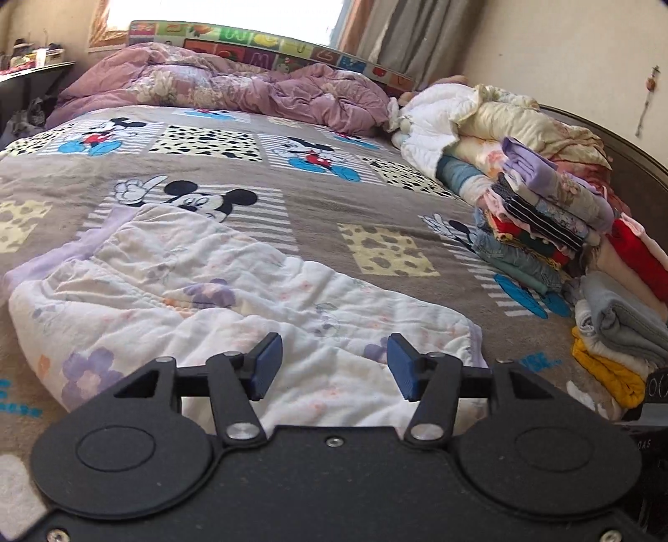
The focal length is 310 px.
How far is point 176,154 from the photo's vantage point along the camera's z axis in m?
0.594

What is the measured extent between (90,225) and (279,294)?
0.278m

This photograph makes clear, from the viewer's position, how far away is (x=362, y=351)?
0.263 metres

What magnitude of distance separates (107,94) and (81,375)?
134.4cm

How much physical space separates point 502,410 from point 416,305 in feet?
0.947

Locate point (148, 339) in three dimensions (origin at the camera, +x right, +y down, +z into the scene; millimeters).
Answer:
(-136, 52, 193)

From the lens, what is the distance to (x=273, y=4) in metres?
1.187

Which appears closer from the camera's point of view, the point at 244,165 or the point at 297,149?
the point at 244,165

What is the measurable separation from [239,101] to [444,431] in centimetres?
139.9

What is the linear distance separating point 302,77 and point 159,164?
1.190 metres

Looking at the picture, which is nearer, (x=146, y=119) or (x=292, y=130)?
(x=146, y=119)

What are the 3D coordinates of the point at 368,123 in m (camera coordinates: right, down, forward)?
(0.154, -0.684, 1.357)

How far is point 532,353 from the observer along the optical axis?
36.5 centimetres

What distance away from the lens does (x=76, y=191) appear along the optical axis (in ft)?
1.171

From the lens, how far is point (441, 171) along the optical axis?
39.93 inches

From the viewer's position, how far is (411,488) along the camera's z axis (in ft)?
0.140

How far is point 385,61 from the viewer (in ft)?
5.069

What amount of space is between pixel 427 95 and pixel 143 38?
1482mm

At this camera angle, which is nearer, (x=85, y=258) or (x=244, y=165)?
(x=85, y=258)

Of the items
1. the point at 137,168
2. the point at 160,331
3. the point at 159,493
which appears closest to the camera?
the point at 159,493

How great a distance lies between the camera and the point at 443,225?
671 millimetres

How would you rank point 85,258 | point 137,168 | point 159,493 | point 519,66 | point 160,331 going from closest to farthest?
point 159,493 < point 160,331 < point 85,258 < point 137,168 < point 519,66

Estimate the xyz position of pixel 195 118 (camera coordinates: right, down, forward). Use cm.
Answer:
(-47.5, -50.9, 89.4)
